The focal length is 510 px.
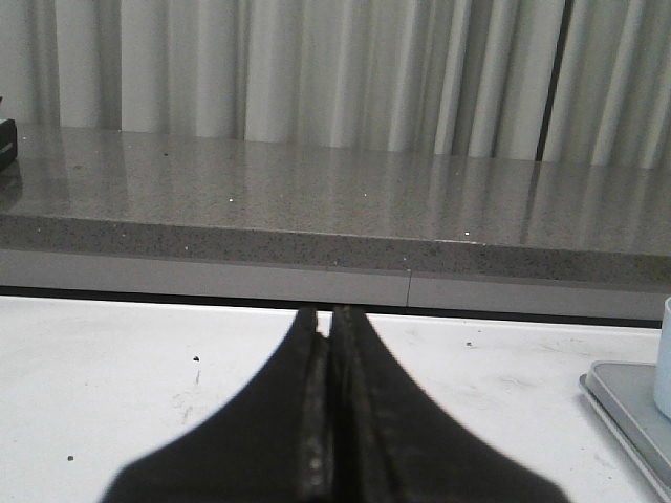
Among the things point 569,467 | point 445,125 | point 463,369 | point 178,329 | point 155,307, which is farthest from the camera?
point 445,125

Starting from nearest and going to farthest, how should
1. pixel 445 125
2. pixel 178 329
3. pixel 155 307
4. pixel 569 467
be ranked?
pixel 569 467 → pixel 178 329 → pixel 155 307 → pixel 445 125

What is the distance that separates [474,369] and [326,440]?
462 mm

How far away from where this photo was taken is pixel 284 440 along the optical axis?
0.214 ft

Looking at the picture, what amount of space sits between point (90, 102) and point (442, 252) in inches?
32.38

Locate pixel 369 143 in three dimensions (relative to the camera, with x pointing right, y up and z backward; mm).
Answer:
(70, 180, -1086)

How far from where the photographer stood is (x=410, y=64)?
97.3cm

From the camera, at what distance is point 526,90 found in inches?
41.00

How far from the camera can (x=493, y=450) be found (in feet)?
0.217

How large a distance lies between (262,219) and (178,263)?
0.107 meters

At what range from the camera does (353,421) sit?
0.266 feet

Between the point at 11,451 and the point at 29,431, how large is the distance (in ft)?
0.071

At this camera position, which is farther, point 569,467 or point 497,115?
point 497,115

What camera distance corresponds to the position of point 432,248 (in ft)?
1.900

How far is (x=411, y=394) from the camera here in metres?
0.082

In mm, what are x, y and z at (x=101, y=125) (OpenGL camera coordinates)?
(-490, 215, -1080)

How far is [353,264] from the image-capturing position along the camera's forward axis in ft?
1.919

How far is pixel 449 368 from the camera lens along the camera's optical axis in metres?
0.506

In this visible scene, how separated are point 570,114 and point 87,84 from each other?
0.988m

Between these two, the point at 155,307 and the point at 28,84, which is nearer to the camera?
the point at 155,307

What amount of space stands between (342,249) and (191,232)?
0.553 ft

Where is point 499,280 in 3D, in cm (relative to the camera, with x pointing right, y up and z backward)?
(19.0, -6.1, -60.1)

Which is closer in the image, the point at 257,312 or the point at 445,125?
the point at 257,312
